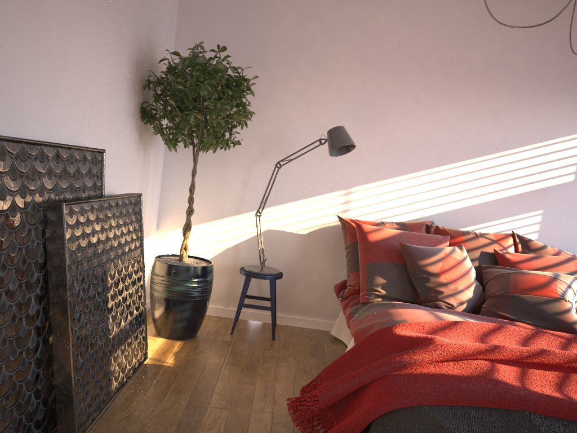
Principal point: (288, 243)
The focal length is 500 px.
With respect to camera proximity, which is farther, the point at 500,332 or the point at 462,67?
the point at 462,67

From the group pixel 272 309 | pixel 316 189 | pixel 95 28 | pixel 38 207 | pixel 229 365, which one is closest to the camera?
pixel 38 207

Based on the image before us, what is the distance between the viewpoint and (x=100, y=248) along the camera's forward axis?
236 centimetres

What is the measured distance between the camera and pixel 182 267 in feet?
11.0

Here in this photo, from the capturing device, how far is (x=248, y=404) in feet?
8.78

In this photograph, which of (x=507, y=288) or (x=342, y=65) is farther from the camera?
(x=342, y=65)

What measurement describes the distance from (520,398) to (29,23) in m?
2.35

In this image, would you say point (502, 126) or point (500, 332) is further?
point (502, 126)

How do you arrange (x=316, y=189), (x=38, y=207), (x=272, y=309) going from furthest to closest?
(x=316, y=189) → (x=272, y=309) → (x=38, y=207)

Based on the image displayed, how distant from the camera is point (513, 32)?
3.84m

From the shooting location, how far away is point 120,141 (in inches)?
117

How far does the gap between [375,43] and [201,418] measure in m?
3.00

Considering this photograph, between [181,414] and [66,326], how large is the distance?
77 centimetres

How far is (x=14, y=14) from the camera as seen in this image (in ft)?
5.79

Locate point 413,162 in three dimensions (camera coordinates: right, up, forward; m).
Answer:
(1.00, 0.65, 3.99)

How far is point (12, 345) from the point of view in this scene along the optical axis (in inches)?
71.4

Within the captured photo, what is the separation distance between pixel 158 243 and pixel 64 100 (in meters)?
1.99

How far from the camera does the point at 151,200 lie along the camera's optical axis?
3.83 m

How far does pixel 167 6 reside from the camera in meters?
3.57

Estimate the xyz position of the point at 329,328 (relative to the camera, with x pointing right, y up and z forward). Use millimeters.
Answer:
(341, -710, 4168)

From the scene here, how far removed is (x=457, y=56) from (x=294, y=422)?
3090 mm

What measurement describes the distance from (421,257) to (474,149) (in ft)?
4.04

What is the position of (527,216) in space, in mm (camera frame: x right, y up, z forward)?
(1936, 225, 4038)
